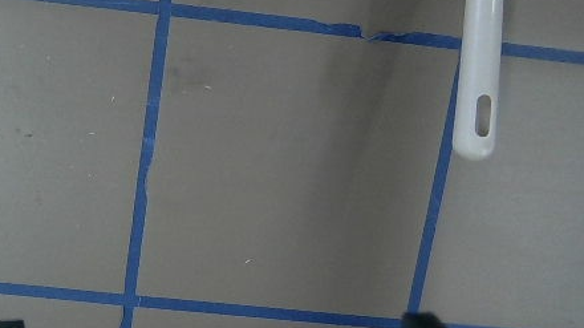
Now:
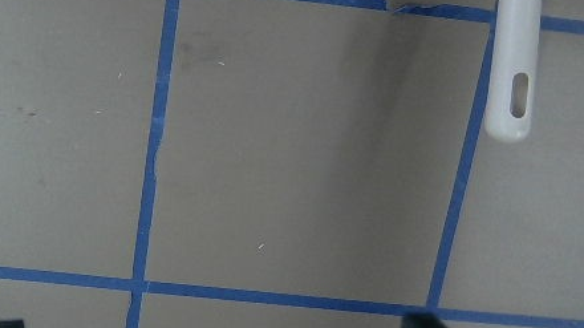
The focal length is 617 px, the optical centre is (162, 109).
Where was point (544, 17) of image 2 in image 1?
[505, 44]
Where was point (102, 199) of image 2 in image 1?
[96, 217]
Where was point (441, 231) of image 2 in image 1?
[417, 246]
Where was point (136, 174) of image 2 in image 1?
[127, 192]
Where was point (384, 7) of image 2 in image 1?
[359, 34]
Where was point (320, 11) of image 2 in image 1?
[300, 38]
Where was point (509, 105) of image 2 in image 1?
[474, 125]
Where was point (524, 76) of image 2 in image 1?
[487, 98]
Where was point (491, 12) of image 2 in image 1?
[458, 39]
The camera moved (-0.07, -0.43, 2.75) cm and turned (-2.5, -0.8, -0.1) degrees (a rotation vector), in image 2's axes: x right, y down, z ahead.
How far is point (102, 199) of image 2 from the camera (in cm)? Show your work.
In image 1: (96, 217)
Lens distortion: small
With the camera's turn undone = (96, 217) rotated by (2.5, 0.8, 0.1) degrees = (105, 189)
Parallax in y = 189 - 199 = -10 px
Pixels from centre = 189 - 109 = 80 px
Depth = (focal length × move down - pixels from centre × move ahead) / parallax = (617 × (-0.43) - 80 × 2.75) / (-10) = (-265.31 - 220) / (-10) = -485.31 / (-10) = 48.5 cm
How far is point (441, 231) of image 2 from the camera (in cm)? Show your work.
In image 1: (417, 246)
Lens distortion: small
With the camera's turn undone = (417, 246) rotated by (2.5, 0.8, 0.1) degrees = (425, 219)
Parallax in x = 425 - 441 = -16 px
Pixels from centre = 425 - 162 = 263 px
Depth = (focal length × move right - pixels from centre × move ahead) / parallax = (617 × (-0.07) - 263 × 2.75) / (-16) = (-43.19 - 723.25) / (-16) = -766.44 / (-16) = 47.9 cm
